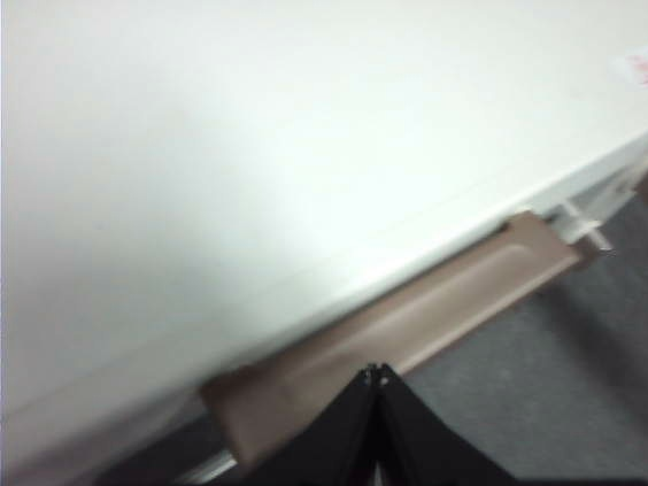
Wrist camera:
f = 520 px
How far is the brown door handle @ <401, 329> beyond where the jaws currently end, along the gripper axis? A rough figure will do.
4 cm.
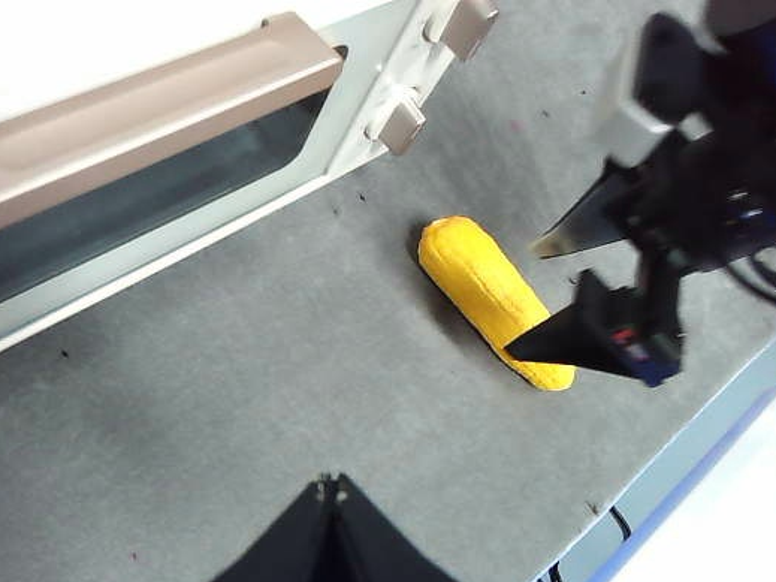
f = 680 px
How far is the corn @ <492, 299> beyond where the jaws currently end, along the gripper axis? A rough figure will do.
30 cm.
